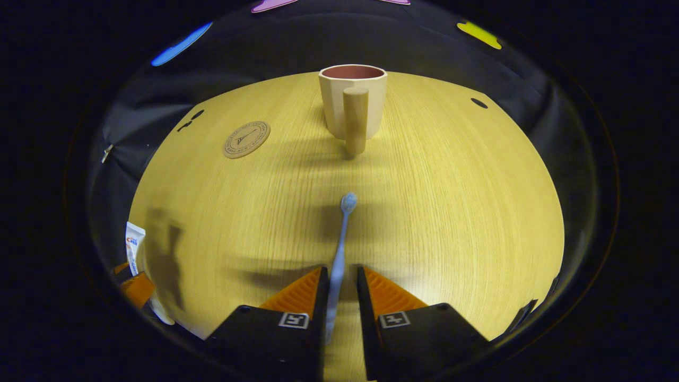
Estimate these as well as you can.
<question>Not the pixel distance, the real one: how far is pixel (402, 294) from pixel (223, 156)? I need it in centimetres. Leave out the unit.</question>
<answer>31</answer>
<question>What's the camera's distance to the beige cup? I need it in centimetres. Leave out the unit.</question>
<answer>12</answer>
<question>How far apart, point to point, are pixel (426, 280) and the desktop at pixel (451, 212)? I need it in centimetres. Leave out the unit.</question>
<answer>9</answer>
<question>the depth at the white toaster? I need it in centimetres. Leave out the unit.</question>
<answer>No white toaster in this image</answer>
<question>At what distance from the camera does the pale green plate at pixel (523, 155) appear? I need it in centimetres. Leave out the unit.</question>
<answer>Can't see any pale green plate</answer>
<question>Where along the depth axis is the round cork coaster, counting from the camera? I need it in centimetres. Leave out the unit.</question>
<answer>24</answer>
